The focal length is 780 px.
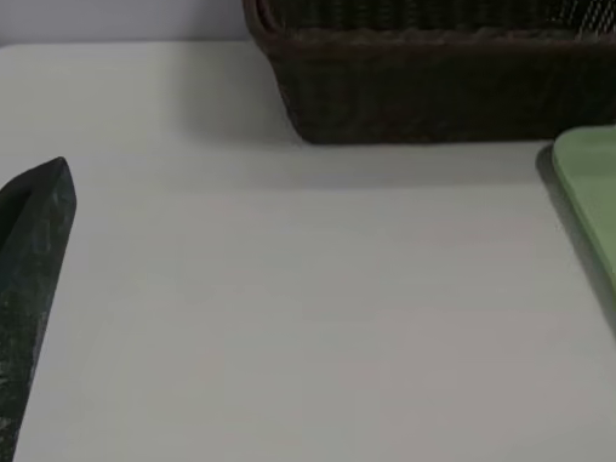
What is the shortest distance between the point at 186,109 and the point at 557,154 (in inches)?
10.53

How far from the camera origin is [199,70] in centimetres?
62.4

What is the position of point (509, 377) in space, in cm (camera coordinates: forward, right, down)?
(39.7, 10.2, 7.4)

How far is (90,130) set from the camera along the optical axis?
56.0 centimetres

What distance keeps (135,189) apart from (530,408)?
0.28m

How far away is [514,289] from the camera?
445 mm

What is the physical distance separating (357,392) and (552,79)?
24.4 centimetres

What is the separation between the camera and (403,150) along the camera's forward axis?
54.4 centimetres

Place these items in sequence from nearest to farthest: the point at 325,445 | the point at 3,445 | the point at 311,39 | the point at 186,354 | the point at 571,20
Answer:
the point at 3,445
the point at 325,445
the point at 186,354
the point at 311,39
the point at 571,20

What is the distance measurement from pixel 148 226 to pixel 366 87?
0.529 feet

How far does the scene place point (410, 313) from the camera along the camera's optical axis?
43.0 cm

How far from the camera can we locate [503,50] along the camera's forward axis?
458 millimetres

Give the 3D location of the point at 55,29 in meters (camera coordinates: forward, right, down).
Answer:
(0.647, -0.212, -0.169)

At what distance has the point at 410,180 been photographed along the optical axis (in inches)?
20.49

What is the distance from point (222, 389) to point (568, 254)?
0.725 feet

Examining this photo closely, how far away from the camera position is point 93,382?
1.286 ft

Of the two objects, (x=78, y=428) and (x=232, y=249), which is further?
(x=232, y=249)

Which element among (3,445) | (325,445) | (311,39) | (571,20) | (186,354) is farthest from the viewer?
(571,20)

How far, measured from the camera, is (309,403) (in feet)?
1.26

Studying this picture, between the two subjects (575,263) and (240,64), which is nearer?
(575,263)

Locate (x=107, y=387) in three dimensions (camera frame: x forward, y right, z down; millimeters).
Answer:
(389, -100, 78)

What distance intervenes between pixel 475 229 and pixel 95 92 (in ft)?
1.02

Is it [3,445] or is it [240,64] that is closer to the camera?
[3,445]
